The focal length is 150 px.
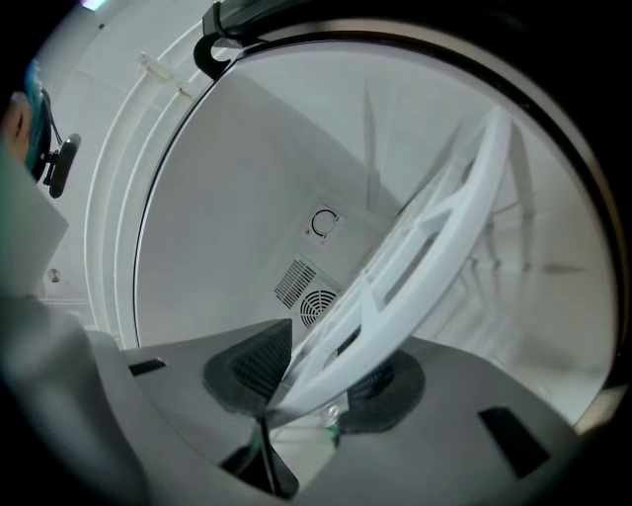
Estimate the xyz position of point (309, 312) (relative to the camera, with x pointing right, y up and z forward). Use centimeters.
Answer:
(-1.2, -10.6, 23.5)

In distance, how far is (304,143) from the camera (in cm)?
12.2

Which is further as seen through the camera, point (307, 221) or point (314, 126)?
point (307, 221)

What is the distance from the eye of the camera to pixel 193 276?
0.144 meters

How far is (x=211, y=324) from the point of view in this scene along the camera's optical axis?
22.0cm

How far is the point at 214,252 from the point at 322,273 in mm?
160

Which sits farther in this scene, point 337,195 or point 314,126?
point 337,195

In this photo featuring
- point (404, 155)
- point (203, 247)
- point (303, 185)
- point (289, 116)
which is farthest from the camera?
point (303, 185)

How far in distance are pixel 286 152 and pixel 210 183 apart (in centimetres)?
8.3

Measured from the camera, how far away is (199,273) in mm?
152

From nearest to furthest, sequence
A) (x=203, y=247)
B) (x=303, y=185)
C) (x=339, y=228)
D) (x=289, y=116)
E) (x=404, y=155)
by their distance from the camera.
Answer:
1. (x=404, y=155)
2. (x=289, y=116)
3. (x=203, y=247)
4. (x=303, y=185)
5. (x=339, y=228)

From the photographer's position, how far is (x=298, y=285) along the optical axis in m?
0.256

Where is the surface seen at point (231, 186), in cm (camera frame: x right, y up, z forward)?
(-8.1, 6.0, 12.4)

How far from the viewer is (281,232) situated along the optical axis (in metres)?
0.246

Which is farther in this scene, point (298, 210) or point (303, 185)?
point (298, 210)

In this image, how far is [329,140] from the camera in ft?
0.326

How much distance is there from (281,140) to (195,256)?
15.0cm

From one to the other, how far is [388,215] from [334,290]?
0.136 metres

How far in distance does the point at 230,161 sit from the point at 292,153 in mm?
71

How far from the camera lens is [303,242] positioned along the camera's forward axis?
10.00 inches

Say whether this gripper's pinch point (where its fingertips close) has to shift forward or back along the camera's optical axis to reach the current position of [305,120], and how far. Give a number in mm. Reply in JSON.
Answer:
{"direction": "back", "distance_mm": 19}

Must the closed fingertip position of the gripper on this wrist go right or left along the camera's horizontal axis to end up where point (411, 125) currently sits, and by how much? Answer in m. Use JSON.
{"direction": "right", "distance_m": 0.049}

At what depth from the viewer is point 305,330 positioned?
24.5cm

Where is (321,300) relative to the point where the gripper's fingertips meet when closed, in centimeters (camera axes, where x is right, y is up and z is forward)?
(1.5, -3.0, 12.3)

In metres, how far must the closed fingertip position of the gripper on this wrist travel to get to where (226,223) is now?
0.128

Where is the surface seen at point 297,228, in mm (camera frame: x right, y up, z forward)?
(-33, 36, 257)

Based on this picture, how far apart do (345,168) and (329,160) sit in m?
0.019
